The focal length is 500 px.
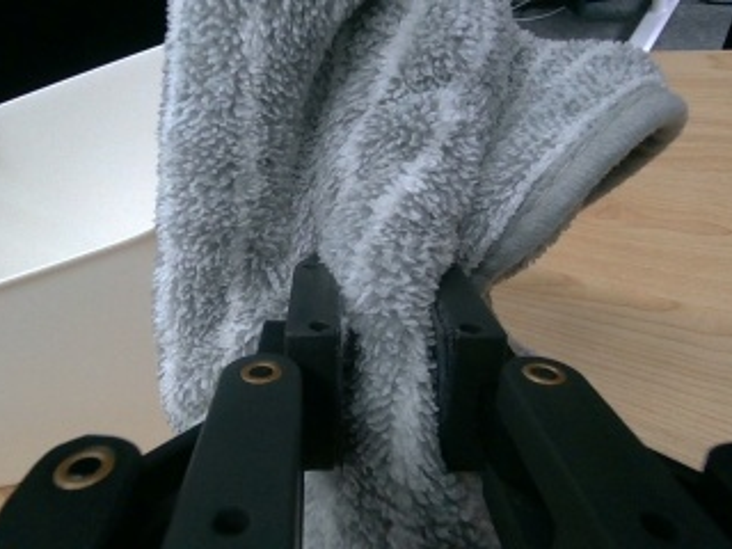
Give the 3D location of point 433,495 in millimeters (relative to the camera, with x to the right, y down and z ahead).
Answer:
(11, 35, 80)

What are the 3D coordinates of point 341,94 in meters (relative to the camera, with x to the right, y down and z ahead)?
(-0.005, -0.037, 0.102)

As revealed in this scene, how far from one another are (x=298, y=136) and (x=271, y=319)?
0.122 ft

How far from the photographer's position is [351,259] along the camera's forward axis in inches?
3.62

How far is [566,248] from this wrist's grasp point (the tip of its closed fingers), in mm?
216

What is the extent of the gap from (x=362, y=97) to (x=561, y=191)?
0.138ft

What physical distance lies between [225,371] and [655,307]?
0.810 feet

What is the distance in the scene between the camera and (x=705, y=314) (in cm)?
24.7

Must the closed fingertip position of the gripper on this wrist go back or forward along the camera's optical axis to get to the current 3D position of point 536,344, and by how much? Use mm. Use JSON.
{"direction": "forward", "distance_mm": 145}

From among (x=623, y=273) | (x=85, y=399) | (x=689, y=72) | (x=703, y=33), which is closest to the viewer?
(x=85, y=399)

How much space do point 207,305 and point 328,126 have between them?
0.144ft

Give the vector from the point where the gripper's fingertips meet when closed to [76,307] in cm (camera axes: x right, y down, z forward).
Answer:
(-10.8, 0.6, 6.6)

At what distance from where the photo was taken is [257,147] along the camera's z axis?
0.09 metres

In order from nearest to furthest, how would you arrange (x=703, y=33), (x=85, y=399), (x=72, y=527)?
(x=72, y=527), (x=85, y=399), (x=703, y=33)

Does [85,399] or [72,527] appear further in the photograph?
[85,399]

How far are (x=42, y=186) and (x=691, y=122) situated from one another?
0.43 metres

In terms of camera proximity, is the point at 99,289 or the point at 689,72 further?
the point at 689,72

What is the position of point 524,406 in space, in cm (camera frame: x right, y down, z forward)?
(2.0, 1.7, 6.5)

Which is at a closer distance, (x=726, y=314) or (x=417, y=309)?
(x=417, y=309)

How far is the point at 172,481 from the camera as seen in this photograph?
0.210 ft

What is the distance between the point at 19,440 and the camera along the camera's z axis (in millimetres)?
229

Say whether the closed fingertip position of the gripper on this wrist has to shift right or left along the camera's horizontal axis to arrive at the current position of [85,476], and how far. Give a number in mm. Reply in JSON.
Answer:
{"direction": "left", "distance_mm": 32}

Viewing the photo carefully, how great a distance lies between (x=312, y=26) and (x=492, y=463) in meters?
0.08

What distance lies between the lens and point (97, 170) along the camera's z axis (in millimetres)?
317

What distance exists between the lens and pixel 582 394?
6.8 centimetres

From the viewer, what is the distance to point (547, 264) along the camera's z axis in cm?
29.0

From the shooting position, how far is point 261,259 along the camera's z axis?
10.0cm
